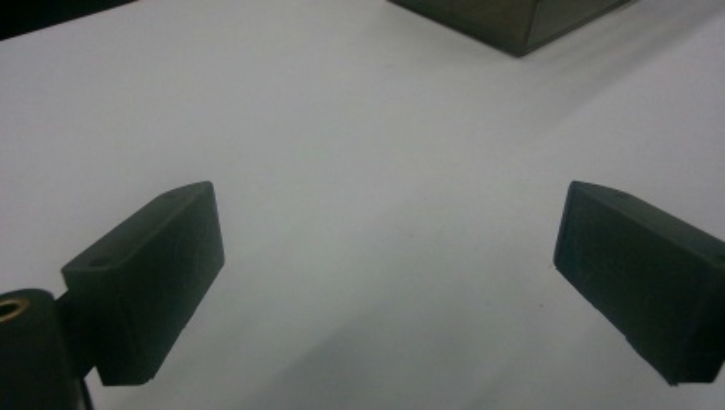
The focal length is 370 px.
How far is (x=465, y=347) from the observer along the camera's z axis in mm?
112

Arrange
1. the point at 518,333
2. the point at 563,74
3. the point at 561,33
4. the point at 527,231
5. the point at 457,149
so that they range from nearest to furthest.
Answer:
the point at 518,333, the point at 527,231, the point at 457,149, the point at 563,74, the point at 561,33

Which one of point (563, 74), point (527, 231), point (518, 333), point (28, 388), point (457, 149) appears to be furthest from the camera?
point (563, 74)

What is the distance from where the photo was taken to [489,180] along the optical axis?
15.9 cm

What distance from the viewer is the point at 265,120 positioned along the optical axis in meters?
0.200

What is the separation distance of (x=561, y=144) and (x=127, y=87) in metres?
0.254

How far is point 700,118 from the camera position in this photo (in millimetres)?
178

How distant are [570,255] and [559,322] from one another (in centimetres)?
3.9

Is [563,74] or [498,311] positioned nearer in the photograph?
[498,311]

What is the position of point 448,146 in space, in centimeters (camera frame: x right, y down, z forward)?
(4.1, -2.8, 17.6)

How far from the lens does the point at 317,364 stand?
4.39 inches

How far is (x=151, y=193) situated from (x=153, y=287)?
118 mm

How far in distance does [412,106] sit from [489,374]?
0.138 meters

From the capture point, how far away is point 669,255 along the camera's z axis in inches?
2.51

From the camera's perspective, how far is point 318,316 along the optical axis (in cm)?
12.2

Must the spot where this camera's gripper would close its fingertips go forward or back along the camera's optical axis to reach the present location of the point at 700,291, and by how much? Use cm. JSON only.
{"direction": "back", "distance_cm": 5.2}

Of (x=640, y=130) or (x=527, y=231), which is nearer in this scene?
(x=527, y=231)

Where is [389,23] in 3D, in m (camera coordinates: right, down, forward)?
(0.019, -0.134, 0.271)

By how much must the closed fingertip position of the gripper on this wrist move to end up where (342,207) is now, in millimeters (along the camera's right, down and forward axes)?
(-18, -1, 43)

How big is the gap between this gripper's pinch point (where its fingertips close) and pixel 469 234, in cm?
4.3

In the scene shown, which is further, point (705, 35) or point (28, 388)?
point (705, 35)

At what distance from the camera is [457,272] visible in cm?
13.0

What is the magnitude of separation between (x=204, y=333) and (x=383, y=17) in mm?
251

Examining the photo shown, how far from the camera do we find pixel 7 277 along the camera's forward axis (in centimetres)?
14.1

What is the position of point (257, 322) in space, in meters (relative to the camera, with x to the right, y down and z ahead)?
(-0.035, 0.039, 0.122)

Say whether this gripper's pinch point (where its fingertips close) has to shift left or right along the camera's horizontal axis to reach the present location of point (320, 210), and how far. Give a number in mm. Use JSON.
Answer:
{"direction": "left", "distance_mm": 27}

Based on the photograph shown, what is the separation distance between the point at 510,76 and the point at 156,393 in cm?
22.2
